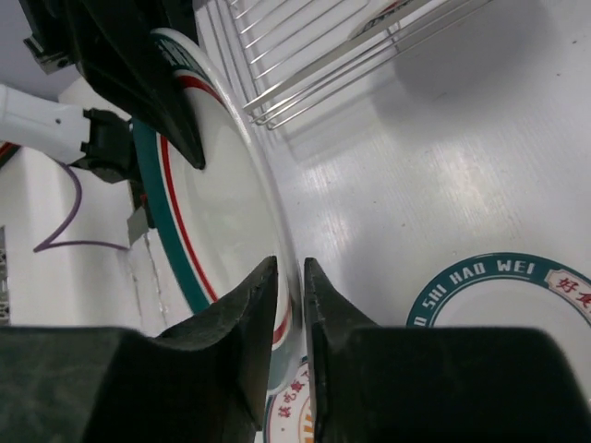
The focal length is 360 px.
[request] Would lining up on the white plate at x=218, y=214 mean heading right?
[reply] no
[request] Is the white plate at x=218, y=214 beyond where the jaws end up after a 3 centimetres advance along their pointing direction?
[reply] yes
